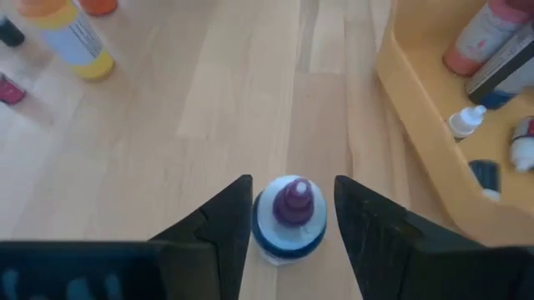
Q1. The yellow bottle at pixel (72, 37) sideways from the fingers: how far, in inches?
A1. Something like 6.1 in to the left.

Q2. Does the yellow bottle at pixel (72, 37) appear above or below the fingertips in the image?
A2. In the image, the yellow bottle at pixel (72, 37) is above the fingertips.

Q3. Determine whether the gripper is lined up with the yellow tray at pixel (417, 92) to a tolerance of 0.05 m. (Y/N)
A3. N.

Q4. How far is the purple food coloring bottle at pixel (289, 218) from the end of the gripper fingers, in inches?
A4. Looks like 0.4 in.

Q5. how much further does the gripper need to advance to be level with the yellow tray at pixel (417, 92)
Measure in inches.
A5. About 3.4 in.

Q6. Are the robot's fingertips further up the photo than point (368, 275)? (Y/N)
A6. Y.

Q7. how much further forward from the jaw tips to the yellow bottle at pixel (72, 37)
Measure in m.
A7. The yellow bottle at pixel (72, 37) is 0.120 m ahead.

